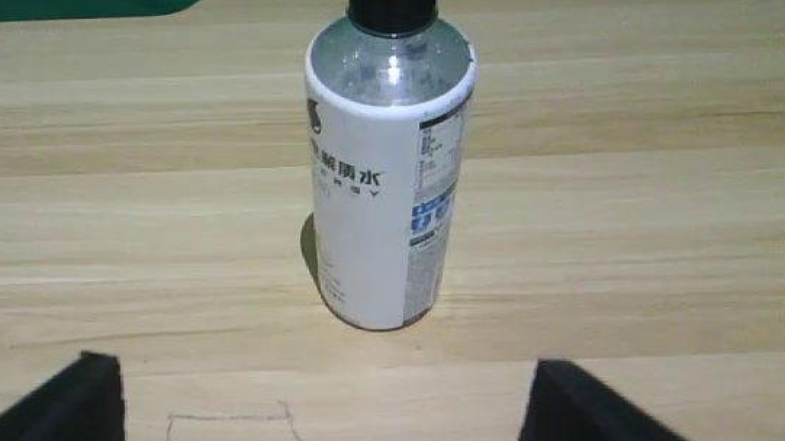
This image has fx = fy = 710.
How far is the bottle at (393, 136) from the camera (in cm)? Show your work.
Physical span ≈ 5.9 cm
Edges: (311, 136), (463, 136)
Span in the image = 463 - 311 = 152 px
Distance from the camera = focal length · physical span / span in the image = 710 · 5.9 / 152 = 27.6 cm
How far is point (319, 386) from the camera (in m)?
0.352
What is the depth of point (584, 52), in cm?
50.5
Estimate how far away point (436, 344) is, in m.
0.364
